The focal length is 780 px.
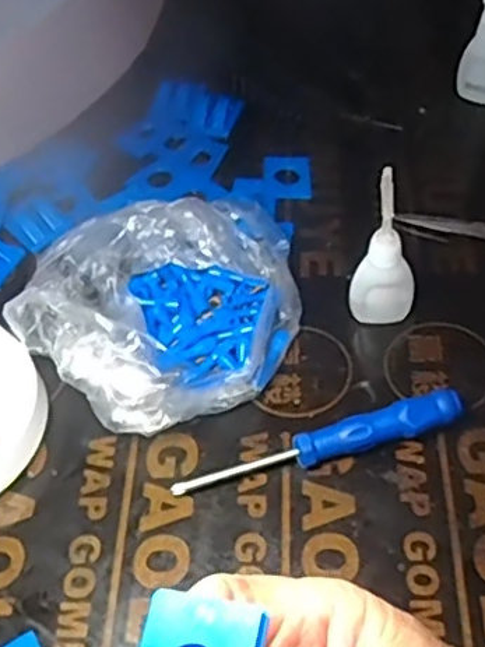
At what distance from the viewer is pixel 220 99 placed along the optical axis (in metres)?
0.596

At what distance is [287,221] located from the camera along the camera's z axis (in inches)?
20.24

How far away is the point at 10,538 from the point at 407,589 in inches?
7.78

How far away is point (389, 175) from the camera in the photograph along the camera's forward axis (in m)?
0.384

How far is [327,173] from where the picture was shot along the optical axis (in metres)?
0.539

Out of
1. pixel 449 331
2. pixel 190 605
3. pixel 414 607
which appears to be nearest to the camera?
pixel 190 605

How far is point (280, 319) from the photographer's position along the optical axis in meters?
0.456

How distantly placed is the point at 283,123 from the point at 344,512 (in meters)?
0.310

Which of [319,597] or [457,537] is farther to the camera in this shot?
[457,537]

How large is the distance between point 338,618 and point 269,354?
20.0 cm

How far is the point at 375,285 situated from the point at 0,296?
24.2 centimetres

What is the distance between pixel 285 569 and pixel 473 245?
240 mm

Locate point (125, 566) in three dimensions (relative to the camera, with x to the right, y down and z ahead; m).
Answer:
(-0.057, 0.119, 0.381)

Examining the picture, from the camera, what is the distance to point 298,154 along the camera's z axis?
0.559 metres

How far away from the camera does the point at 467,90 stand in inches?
22.84

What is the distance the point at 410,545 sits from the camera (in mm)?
373

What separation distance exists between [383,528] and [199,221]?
0.207 meters

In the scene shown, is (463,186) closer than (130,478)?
No

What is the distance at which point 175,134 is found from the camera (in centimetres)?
58.3

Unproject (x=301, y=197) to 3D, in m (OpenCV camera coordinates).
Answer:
(0.040, -0.086, 0.532)

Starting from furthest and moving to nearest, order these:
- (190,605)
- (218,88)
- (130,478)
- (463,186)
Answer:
(218,88) → (463,186) → (130,478) → (190,605)

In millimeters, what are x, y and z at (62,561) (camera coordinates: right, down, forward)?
(-88, 117, 385)
